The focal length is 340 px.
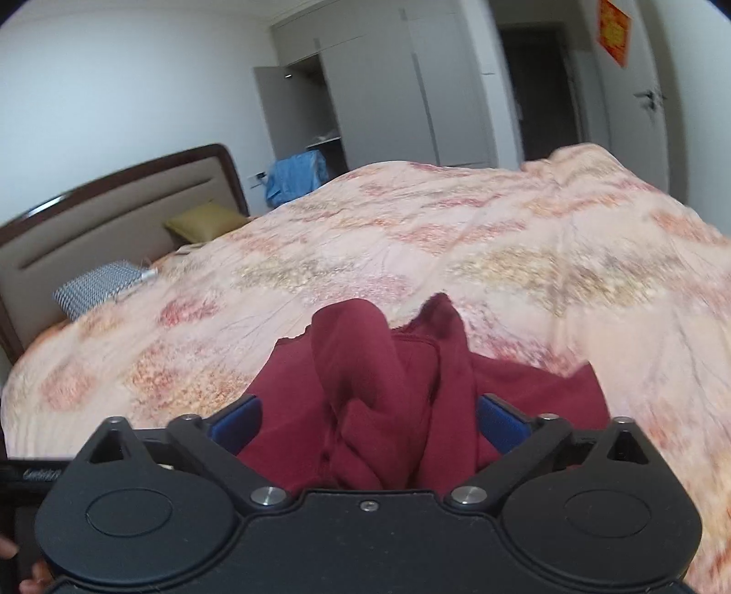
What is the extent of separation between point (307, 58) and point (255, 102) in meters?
0.696

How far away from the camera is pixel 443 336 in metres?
0.291

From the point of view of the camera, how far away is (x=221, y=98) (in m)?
2.102

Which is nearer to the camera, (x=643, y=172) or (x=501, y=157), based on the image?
(x=643, y=172)

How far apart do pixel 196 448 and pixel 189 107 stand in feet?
8.747

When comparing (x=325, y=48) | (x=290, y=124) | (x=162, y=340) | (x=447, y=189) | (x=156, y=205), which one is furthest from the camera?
(x=290, y=124)

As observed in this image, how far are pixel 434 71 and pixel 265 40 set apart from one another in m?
1.670

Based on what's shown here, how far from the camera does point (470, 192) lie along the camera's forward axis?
0.986 meters

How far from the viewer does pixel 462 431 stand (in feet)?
0.680

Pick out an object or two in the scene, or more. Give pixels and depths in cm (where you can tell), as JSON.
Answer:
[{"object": "grey wardrobe", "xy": [410, 91], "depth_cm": 232.8}, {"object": "padded headboard", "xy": [91, 228], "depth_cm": 123.1}, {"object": "yellow pillow", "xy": [205, 222], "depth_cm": 166.4}, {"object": "checked pillow", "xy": [96, 286], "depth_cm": 101.6}, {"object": "garment", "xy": [378, 356]}]

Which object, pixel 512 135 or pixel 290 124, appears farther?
pixel 290 124

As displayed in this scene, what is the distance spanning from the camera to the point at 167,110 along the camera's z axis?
1.718 m

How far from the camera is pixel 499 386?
24.5cm

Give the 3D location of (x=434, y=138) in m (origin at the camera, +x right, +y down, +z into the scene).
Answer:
(0.521, -1.427, 2.478)

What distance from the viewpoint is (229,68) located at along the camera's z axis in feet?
6.889

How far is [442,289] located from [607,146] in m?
3.246

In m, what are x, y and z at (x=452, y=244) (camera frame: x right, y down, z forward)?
(0.145, -0.124, 0.589)

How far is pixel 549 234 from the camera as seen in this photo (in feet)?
1.695
